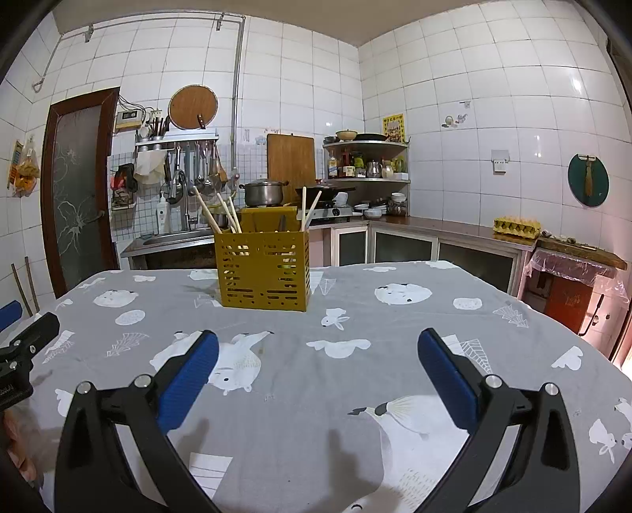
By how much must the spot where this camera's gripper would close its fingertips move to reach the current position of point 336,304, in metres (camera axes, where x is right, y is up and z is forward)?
(0.032, -0.040, 0.278)

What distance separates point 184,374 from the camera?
0.237ft

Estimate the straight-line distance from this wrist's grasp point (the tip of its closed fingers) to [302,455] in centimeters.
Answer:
11.4

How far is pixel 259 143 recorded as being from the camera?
5.504ft

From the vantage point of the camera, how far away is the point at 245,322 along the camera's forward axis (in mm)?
344

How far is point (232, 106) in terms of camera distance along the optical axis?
1.48 m

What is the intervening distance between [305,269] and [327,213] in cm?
121.7

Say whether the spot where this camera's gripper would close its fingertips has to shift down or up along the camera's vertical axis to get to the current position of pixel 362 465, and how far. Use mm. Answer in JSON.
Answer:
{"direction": "down", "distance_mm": 115}

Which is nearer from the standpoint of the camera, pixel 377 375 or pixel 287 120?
pixel 377 375

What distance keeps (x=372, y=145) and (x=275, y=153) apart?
2.629 ft

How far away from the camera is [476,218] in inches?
58.88

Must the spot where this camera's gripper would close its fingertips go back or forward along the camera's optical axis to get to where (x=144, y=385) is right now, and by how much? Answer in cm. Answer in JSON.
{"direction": "back", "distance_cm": 7.2}

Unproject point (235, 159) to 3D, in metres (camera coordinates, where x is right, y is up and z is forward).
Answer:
(-0.576, 0.709, 1.558)

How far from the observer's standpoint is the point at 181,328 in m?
0.32

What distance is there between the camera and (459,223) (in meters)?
1.56

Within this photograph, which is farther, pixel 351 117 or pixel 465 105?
pixel 351 117

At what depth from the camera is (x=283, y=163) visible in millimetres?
1804

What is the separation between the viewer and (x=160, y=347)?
0.873ft

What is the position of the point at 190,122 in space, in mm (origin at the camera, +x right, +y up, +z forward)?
(-882, 955, 1337)

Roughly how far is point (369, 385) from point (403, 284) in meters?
0.30

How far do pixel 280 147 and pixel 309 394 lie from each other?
6.140 feet

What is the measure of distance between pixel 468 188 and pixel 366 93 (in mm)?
1463

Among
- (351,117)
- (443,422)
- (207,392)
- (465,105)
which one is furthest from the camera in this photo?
(351,117)

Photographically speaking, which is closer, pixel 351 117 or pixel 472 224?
pixel 472 224

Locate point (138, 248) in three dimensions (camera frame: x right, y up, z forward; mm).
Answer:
(-861, 54, 948)

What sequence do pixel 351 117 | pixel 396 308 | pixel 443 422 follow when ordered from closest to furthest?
pixel 443 422 < pixel 396 308 < pixel 351 117

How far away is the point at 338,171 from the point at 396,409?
206.5cm
